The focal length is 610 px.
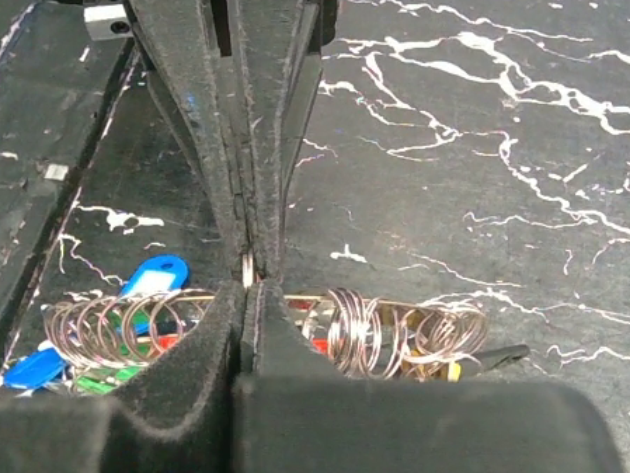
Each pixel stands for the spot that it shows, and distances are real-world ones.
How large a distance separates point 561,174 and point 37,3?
307 mm

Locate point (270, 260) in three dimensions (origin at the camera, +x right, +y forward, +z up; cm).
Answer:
(-1.1, 15.1, -0.6)

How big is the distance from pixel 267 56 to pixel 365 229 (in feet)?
0.533

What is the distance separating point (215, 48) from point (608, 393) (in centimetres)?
21.9

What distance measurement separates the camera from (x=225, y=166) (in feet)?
0.462

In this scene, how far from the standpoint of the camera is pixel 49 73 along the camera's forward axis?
319 mm

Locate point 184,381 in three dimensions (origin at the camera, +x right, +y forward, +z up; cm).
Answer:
(-1.8, 8.3, -2.0)

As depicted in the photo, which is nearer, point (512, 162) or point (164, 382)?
point (164, 382)

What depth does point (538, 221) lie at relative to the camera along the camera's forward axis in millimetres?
298

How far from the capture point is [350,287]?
10.75 inches

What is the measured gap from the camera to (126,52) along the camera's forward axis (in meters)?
0.331

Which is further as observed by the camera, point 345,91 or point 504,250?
point 345,91

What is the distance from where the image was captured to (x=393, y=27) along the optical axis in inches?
13.90

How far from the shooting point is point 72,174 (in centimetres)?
29.2

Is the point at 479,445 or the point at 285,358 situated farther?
the point at 285,358

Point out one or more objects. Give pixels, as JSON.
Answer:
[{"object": "coils", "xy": [372, 334]}, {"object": "blue tag", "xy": [155, 278]}]

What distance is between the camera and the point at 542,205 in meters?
0.303
